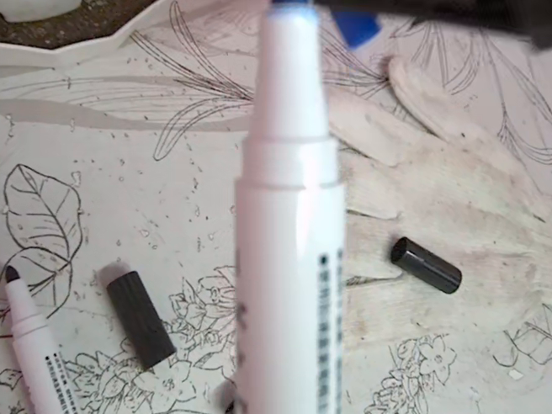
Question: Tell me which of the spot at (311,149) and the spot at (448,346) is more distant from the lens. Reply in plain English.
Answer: From the camera's viewpoint, the farther of the spot at (311,149) and the spot at (448,346) is the spot at (448,346).

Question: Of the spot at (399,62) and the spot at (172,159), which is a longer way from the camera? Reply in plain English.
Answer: Given the spot at (399,62) and the spot at (172,159), the farther one from the lens is the spot at (399,62).

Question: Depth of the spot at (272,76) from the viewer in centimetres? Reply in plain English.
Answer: The distance from the camera to the spot at (272,76) is 6.5 centimeters.

